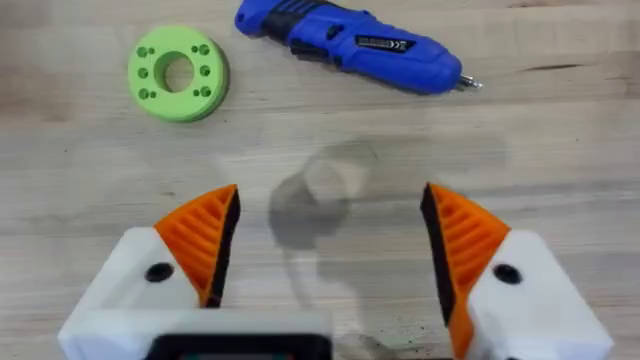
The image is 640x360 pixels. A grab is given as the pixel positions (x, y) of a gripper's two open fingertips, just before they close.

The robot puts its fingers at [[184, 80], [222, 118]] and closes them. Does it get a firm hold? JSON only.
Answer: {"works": true}

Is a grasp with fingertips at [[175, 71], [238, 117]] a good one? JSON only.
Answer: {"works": true}

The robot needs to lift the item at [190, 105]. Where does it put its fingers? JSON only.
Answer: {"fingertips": [[184, 73], [211, 29]]}

